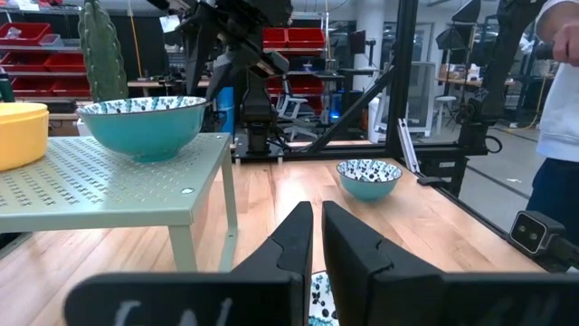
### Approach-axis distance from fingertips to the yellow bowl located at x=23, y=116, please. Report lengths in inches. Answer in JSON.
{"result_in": 6.9}

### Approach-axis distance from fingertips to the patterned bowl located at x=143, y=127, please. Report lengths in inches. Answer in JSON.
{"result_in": 6.0}

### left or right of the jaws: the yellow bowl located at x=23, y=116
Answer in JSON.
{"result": "left"}

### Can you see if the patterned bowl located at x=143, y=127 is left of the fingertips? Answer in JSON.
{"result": true}

